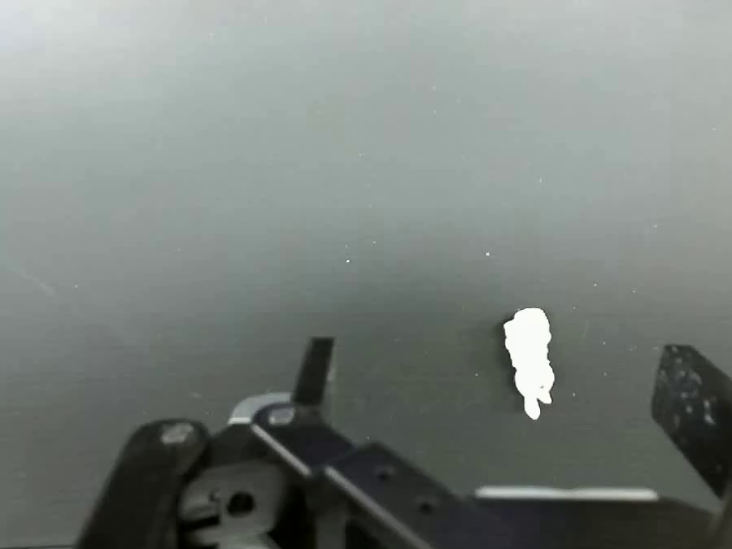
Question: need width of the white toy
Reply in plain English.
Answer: About 36mm across.

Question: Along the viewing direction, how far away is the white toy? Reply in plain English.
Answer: 520mm from the camera.

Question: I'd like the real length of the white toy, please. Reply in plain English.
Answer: Around 102mm long.

